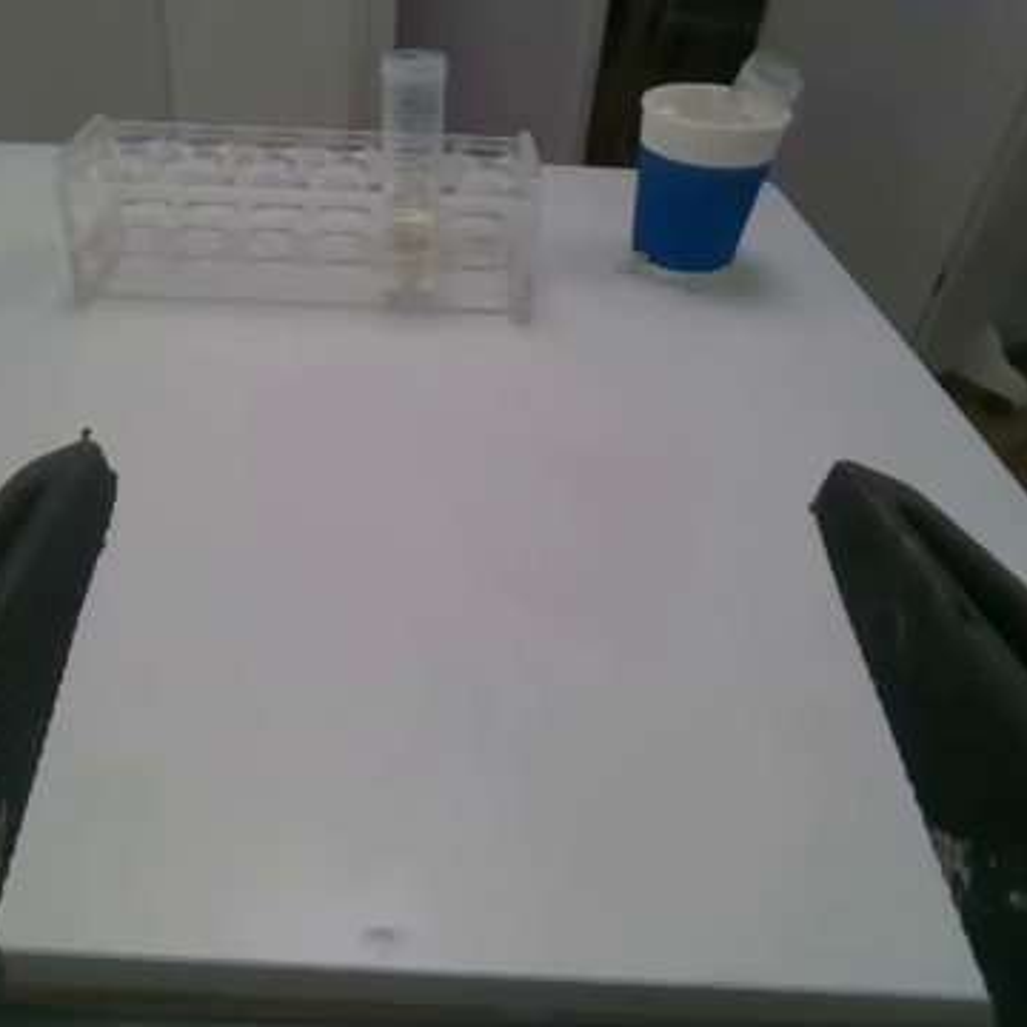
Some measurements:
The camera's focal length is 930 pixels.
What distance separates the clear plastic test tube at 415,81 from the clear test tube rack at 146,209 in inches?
6.4 inches
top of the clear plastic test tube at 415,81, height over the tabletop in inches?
4.6 inches
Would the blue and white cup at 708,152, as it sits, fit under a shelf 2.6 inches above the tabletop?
Nope
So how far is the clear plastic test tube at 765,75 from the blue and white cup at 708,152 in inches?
2.0 inches
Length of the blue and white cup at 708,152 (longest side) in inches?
3.8 inches
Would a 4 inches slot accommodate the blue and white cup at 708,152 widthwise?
Yep
